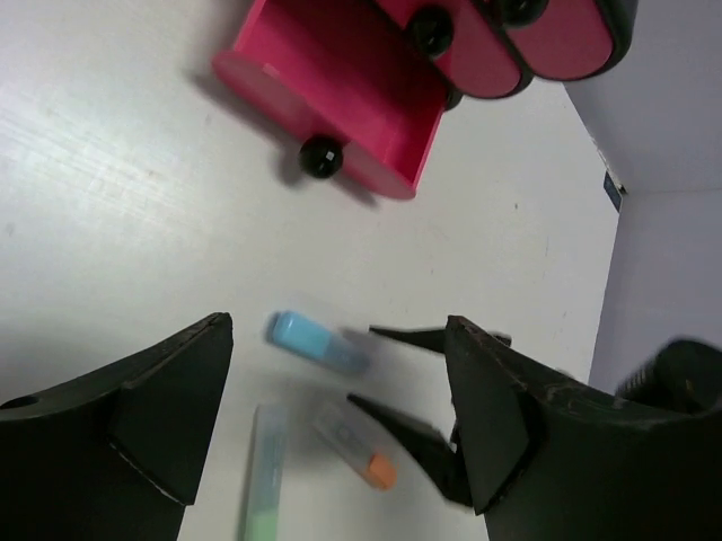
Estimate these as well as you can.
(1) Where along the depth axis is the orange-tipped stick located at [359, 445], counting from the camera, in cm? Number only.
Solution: 37.0
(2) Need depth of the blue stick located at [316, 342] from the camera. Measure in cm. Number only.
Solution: 32.7
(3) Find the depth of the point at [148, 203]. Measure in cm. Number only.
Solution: 25.6
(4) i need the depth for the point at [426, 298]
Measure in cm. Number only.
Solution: 44.2
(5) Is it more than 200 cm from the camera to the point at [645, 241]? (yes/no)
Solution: no
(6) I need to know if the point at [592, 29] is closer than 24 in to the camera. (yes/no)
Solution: yes
